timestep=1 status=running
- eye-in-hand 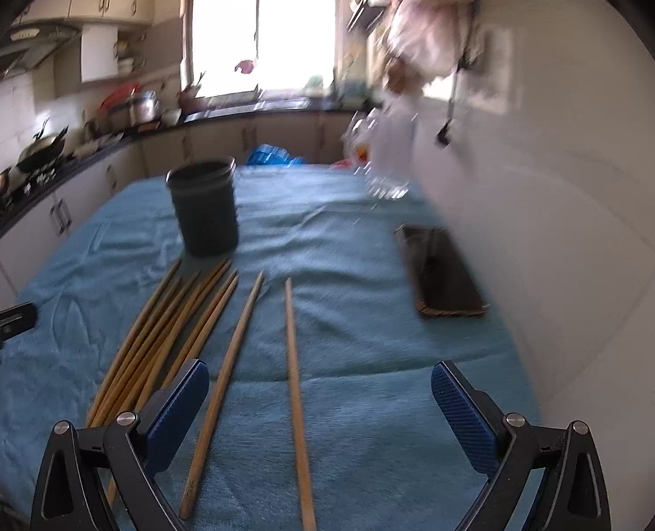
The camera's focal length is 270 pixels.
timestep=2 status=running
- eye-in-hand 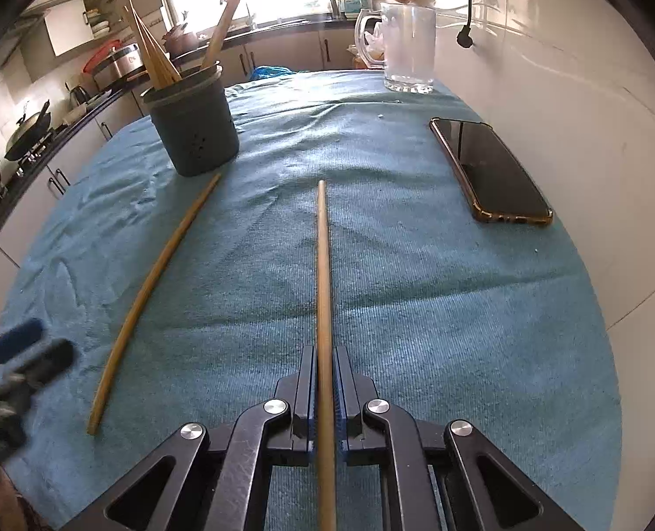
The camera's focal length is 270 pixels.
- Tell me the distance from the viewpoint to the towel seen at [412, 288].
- The towel seen at [412, 288] sits about 5.8 inches away.
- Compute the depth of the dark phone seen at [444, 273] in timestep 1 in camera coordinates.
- 11.1 inches or so.
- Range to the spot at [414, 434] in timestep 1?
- Maybe 6.0 inches.
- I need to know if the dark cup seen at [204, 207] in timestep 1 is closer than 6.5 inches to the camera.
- no
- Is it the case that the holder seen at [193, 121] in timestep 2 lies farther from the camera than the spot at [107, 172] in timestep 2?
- no
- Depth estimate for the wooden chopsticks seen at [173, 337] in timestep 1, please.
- Estimated at 7.9 inches.
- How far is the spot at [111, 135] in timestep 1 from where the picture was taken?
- I'd say 45.1 inches.
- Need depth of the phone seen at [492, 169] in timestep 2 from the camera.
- That's 7.8 inches.
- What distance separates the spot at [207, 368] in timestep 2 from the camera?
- I'd say 5.0 inches.
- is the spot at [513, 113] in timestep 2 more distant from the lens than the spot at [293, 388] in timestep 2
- yes
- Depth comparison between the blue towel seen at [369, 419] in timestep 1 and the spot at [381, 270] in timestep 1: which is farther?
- The spot at [381, 270] in timestep 1 is deeper.
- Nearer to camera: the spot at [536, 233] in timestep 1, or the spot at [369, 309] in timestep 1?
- The spot at [369, 309] in timestep 1, by the look of it.
